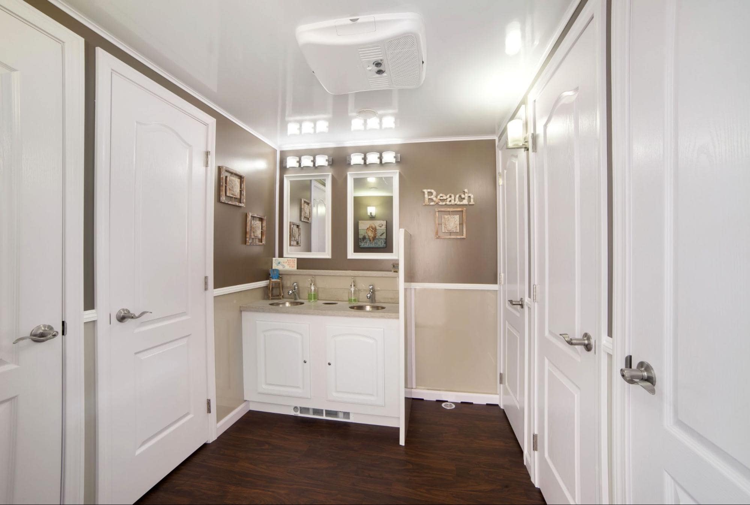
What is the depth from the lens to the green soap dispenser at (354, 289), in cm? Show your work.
Edges: (353, 277), (353, 303)
True span parallel to the image plane ≈ 23.9 cm
Span in the image = 303 - 277 = 26 px
Focal length ≈ 310 px
Depth = focal length * true span / span in the image = 310 * 23.9 / 26 = 285.0 cm
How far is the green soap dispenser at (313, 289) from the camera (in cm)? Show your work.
Edges: (312, 276), (312, 301)
True span parallel to the image plane ≈ 23.1 cm
Span in the image = 301 - 276 = 25 px
Depth = focal length * true span / span in the image = 310 * 23.1 / 25 = 286.4 cm
